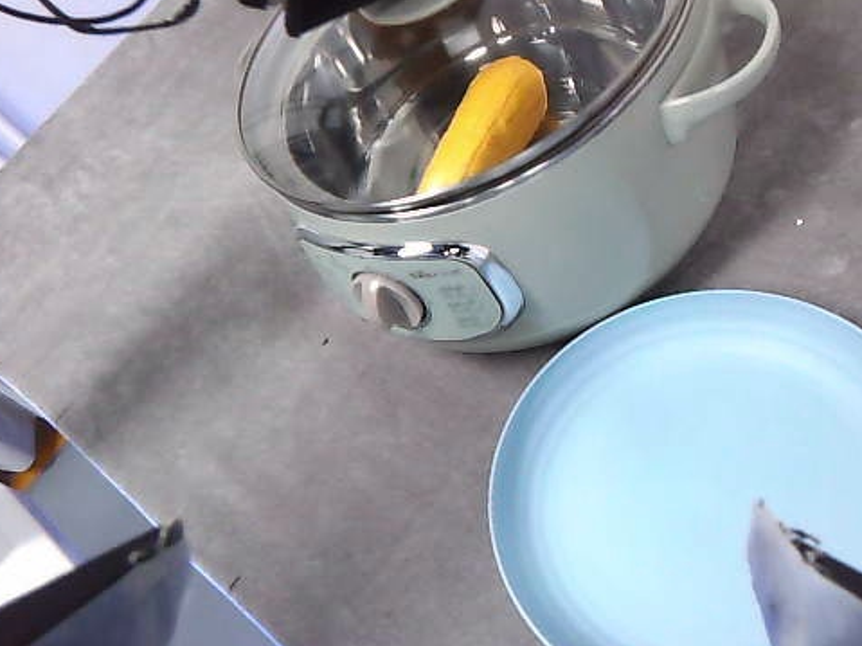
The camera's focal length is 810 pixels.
side-to-side offset of the corn at (486, 119) from fingertips
[cm]
(Use "NOT_FOUND" if it's out of view.)
0.6 centimeters to the right

Find the steamer and give the pixel. (Use "NOT_FOUND" if it's out of view.)
(605, 191)

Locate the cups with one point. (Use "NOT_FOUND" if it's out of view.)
NOT_FOUND

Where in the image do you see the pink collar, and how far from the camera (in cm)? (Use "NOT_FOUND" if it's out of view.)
NOT_FOUND

